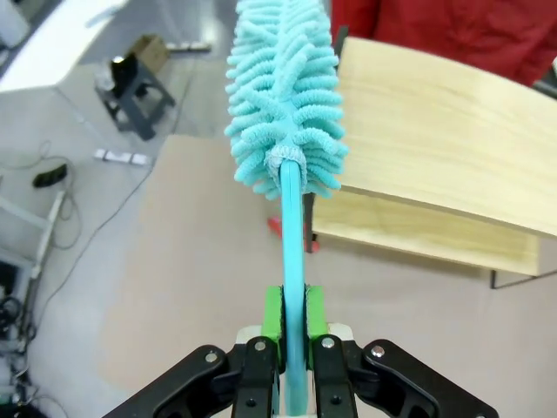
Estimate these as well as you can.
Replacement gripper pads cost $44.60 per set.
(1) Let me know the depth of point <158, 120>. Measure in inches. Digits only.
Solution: 73.2
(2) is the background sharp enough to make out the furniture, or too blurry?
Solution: It's a bit soft, but the furniture is still easy to make out.
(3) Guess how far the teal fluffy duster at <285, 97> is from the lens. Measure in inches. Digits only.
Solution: 5.7
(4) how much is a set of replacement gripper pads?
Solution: A set costs $44.60.
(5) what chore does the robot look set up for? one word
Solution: Cleaning
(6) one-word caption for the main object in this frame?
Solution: Duster
